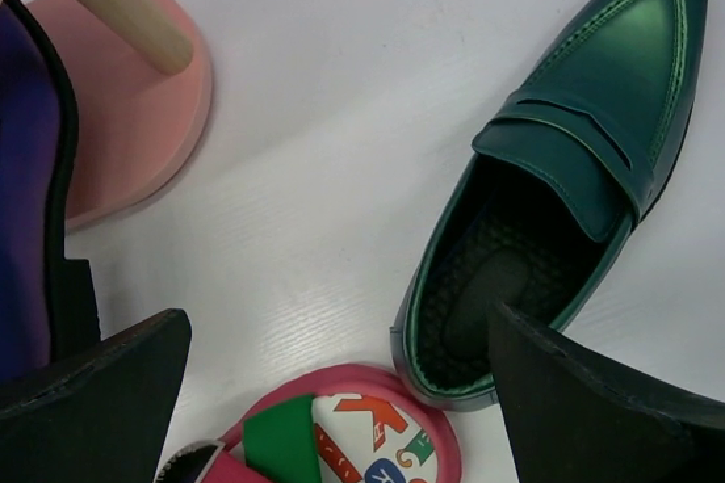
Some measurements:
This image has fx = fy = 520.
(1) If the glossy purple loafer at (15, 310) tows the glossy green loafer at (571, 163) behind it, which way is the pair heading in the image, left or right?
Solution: Left
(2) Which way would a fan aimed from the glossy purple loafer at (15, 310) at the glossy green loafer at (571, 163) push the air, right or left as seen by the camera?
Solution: Right
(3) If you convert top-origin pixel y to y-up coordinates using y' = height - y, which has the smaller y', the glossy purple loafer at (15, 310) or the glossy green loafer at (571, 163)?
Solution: The glossy purple loafer
